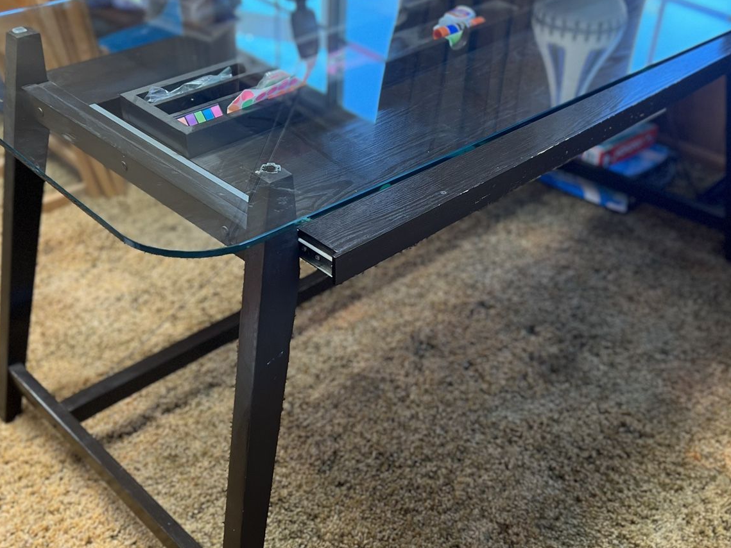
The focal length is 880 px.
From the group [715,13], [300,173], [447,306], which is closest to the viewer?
[300,173]

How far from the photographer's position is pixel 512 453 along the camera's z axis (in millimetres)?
1456

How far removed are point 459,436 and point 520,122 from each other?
1.99 ft

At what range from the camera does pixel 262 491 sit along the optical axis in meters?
1.05

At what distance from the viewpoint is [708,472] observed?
55.8 inches

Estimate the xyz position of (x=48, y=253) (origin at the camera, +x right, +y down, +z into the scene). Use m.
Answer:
(-0.69, -0.04, 1.97)

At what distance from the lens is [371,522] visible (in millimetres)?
1345

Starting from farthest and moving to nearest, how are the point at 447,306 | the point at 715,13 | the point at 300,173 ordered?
the point at 447,306
the point at 715,13
the point at 300,173

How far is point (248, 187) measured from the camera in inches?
38.2

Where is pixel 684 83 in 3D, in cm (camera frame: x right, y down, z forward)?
(48, -29, 130)

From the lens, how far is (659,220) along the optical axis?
82.3 inches

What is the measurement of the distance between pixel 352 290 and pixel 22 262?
679mm

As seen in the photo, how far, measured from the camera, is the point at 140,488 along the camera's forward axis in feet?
4.15

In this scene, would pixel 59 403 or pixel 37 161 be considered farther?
pixel 59 403

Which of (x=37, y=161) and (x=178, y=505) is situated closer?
(x=37, y=161)

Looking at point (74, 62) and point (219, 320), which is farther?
point (219, 320)

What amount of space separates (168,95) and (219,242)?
35 centimetres

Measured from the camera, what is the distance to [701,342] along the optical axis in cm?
170

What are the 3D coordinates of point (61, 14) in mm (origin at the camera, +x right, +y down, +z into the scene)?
(-477, -409, 1432)

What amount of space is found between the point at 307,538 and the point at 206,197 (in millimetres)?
617

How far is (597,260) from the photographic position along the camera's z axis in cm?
194

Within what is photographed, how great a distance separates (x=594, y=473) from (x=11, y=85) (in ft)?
3.38

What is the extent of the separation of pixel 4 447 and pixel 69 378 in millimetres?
184
